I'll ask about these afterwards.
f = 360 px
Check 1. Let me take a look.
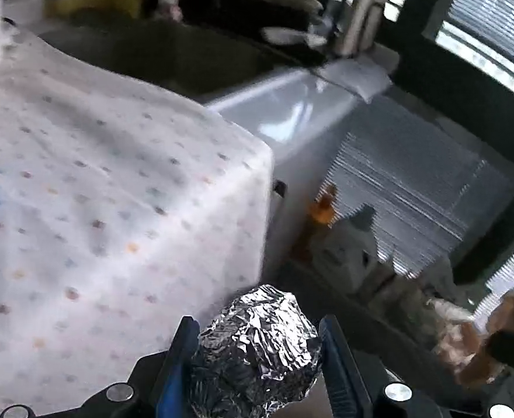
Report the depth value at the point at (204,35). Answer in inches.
About 24.2 inches.
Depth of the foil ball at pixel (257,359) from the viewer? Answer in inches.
About 3.5 inches.
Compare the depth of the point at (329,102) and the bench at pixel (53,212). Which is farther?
The point at (329,102).
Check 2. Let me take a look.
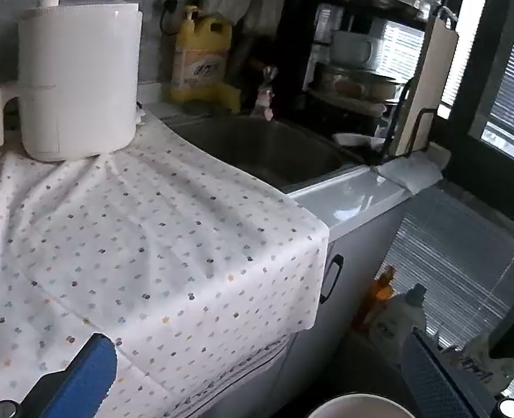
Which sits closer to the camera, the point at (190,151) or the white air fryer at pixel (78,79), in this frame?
The white air fryer at pixel (78,79).
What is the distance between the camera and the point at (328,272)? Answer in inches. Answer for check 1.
About 37.6 inches.
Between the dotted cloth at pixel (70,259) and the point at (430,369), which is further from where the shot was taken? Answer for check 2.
The dotted cloth at pixel (70,259).
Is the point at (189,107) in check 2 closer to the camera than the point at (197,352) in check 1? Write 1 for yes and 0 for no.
0
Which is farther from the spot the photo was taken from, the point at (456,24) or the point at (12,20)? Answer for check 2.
The point at (456,24).
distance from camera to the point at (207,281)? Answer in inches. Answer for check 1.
About 14.1 inches.
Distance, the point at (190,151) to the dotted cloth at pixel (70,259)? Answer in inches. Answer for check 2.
About 12.6 inches.
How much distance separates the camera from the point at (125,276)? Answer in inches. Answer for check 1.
About 8.6 inches.
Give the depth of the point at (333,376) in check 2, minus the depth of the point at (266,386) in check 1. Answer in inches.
41.1 inches.
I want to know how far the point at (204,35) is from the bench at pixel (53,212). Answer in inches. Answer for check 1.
About 20.1 inches.
